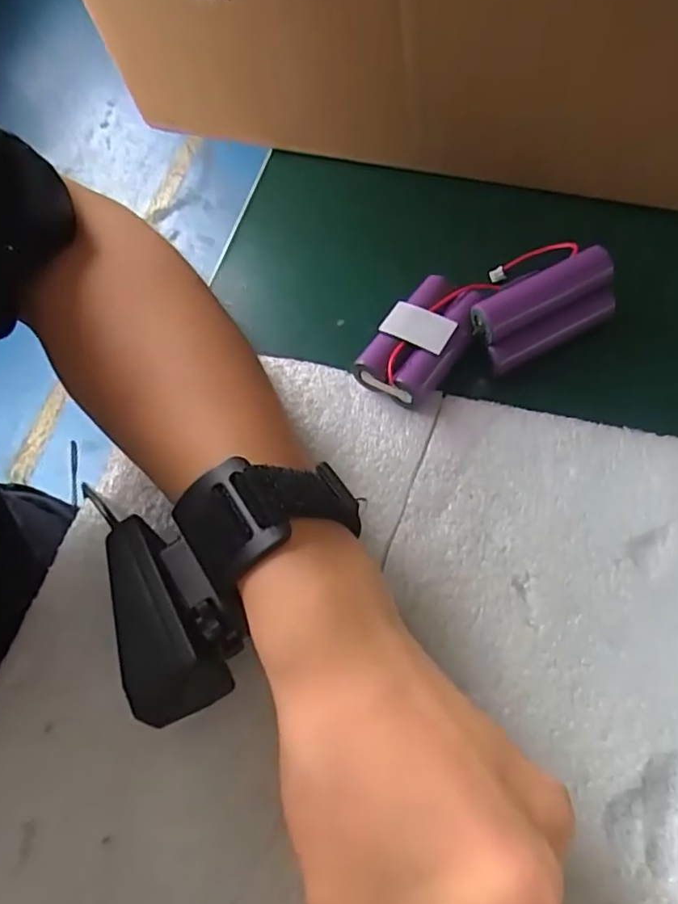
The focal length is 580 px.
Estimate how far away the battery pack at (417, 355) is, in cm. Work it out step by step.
Opposite edges: (484, 290), (403, 407)
True size ≈ 6.5 cm
Size in pixels = √((484 − 403)² + (407 − 290)²) = 142 px
Distance from the camera = focal length × true size ÷ size in pixels = 580 × 6.5 ÷ 142 = 26.5 cm
